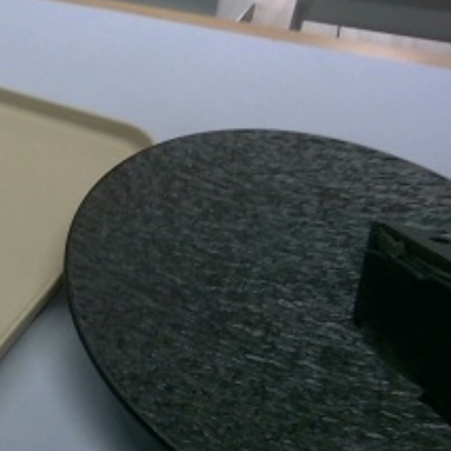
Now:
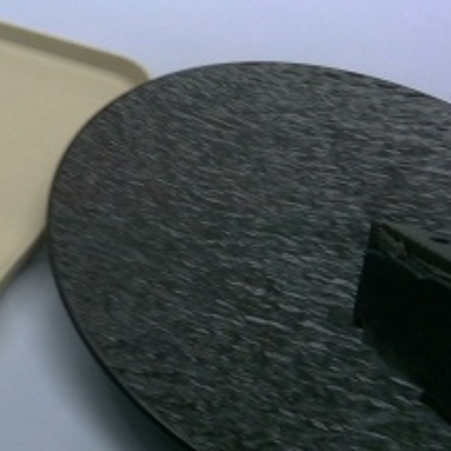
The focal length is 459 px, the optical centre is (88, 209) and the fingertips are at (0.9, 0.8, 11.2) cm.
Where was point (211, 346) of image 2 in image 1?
[215, 381]
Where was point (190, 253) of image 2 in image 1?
[194, 298]
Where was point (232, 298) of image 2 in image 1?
[233, 338]
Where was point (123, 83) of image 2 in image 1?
[129, 148]
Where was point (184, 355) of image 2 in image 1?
[191, 388]
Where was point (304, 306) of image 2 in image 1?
[299, 346]
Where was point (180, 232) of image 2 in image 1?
[184, 280]
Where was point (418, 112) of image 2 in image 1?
[395, 174]
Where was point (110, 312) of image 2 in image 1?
[123, 349]
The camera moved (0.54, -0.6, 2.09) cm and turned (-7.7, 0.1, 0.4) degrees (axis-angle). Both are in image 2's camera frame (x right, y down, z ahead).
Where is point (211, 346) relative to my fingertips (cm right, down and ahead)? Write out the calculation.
In image 1: (215, 381)
Lens distortion: small
Corrected for the turn = (215, 381) rotated by (7.7, -0.1, -0.4) degrees = (210, 313)
Disparity in y = 313 - 346 = -33 px
Pixels from centre = 313 - 209 = 104 px
Depth = (focal length × move down - pixels from centre × move ahead) / disparity = (459 × (-0.6) - 104 × 2.09) / (-33) = (-275.4 - 217.36) / (-33) = -492.76 / (-33) = 14.9 cm
Right of the camera = (x - centre x) × depth / focal length = (211 - 88) × 14.9 / 459 = 4.0 cm
Down from the camera = (y - centre y) × depth / focal length = (346 - 209) × 14.9 / 459 = 4.4 cm
Offset = (right, down, depth) - fingertips = (4.0, 4.4, 14.9) - (0.9, 0.8, 11.2) = (3.1, 3.6, 3.7) cm
Would the fingertips close on that exact spot? no
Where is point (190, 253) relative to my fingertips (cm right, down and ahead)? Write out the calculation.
In image 1: (194, 298)
Lens distortion: small
Corrected for the turn = (194, 298) rotated by (7.7, -0.1, -0.4) degrees = (192, 235)
Disparity in y = 235 - 253 = -18 px
Pixels from centre = 235 - 209 = 26 px
Depth = (focal length × move down - pixels from centre × move ahead) / disparity = (459 × (-0.6) - 26 × 2.09) / (-18) = (-275.4 - 54.34) / (-18) = -329.74 / (-18) = 18.3 cm
Right of the camera = (x - centre x) × depth / focal length = (190 - 88) × 18.3 / 459 = 4.1 cm
Down from the camera = (y - centre y) × depth / focal length = (253 - 209) × 18.3 / 459 = 1.8 cm
Offset = (right, down, depth) - fingertips = (4.1, 1.8, 18.3) - (0.9, 0.8, 11.2) = (3.2, 1.0, 7.1) cm
Would the fingertips close on that exact spot? no
